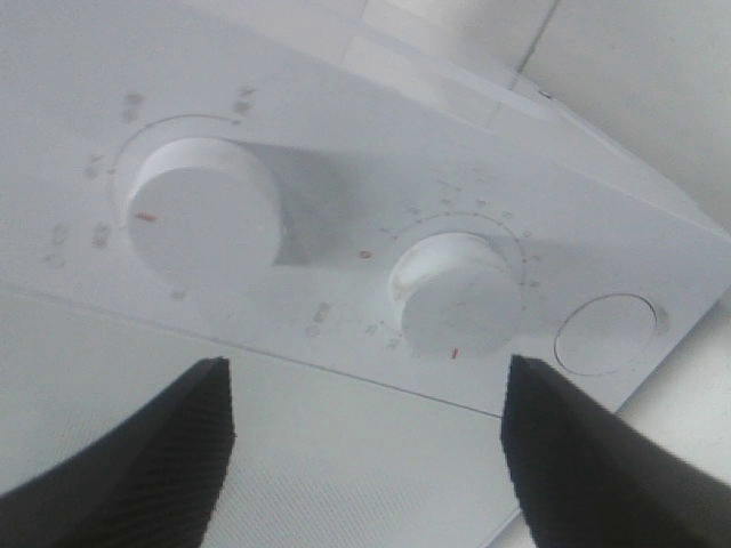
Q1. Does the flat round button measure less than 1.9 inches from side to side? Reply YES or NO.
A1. YES

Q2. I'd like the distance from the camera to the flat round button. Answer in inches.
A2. The camera is 7.5 inches from the flat round button.

